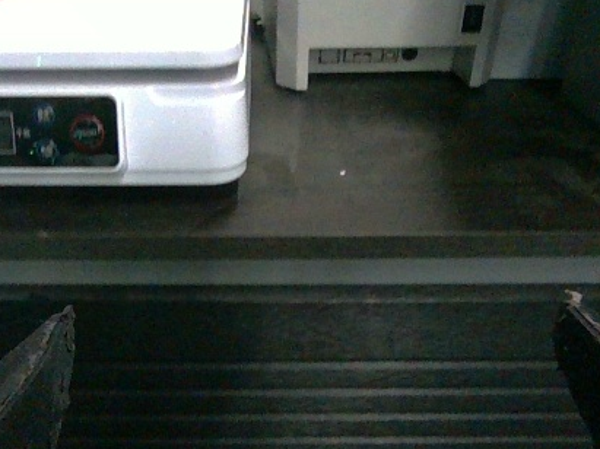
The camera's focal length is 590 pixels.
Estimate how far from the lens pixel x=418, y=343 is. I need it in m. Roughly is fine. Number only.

0.34

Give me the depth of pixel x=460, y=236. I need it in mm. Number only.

312

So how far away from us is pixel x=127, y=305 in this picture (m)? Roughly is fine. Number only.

0.31

